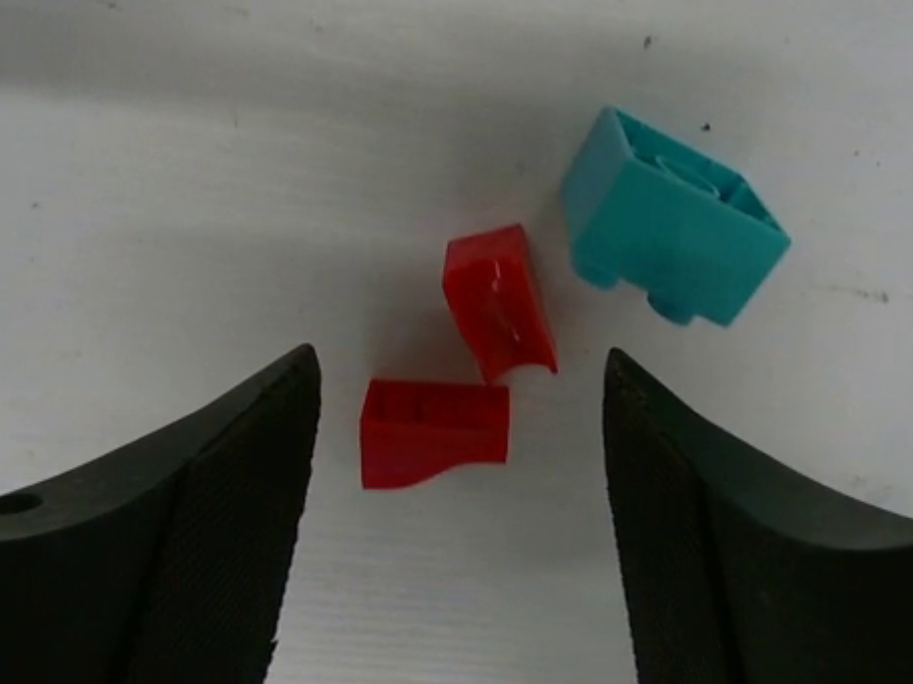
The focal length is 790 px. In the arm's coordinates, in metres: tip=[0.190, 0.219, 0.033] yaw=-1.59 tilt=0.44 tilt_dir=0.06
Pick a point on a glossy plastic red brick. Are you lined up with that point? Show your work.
Glossy plastic red brick: at (422, 430)
Where the gripper would land: (463, 338)
Gap right in the picture ≈ -0.009 m
Gap up in the picture ≈ -0.022 m
Picture right, in the arm's axes = (cos(yaw), sin(yaw)) = (cos(-1.59), sin(-1.59)) = (-0.019, -1.000)
Picture up, in the arm's axes = (-sin(yaw), cos(yaw)) = (1.000, -0.019)
Move = gap right × picture right + gap up × picture up = -0.009 × (-0.019, -1.000) + (-0.022) × (1.000, -0.019) = (-0.022, 0.009) m
Goal = tip + move = (0.190, 0.219) + (-0.022, 0.009) = (0.168, 0.228) m
Length of the move = √((-0.022)² + 0.009²) = 0.024 m
Lined up (within 0.02 m)? 0.024 ≥ 0.02, so no
